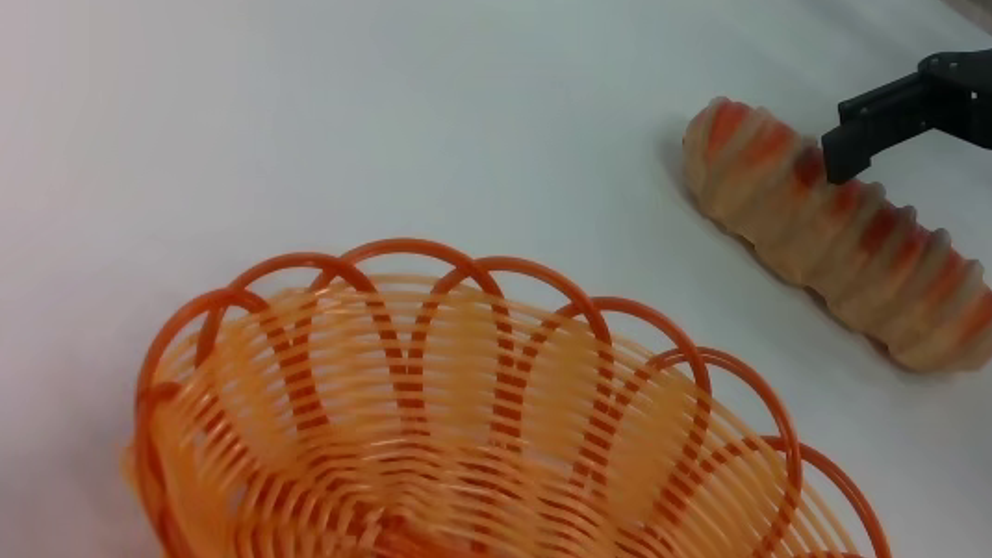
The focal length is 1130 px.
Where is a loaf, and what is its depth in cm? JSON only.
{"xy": [844, 236], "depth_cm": 40.1}
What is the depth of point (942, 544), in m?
0.357
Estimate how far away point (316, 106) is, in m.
0.372
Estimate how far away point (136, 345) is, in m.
0.273
